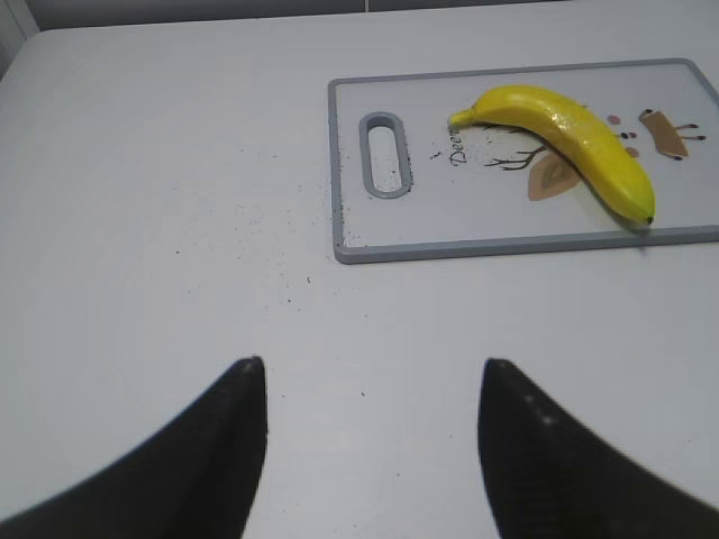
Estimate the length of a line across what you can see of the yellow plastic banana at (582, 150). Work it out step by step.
Physical size: about 16.2 cm
Opposite edges: (481, 97), (651, 186)
Size in pixels = sqrt((651 - 481)^2 + (186 - 97)^2) = 192 px
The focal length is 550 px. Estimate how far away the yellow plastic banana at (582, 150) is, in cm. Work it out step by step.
Depth = focal length * physical size / size in pixels = 550 * 16.2 / 192 = 46.4 cm
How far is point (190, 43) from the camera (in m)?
0.638
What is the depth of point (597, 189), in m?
0.437
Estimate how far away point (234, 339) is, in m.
0.392
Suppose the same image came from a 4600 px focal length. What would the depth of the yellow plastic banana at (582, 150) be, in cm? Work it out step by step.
Depth = focal length * physical size / size in pixels = 4600 * 16.2 / 192 = 388.1 cm
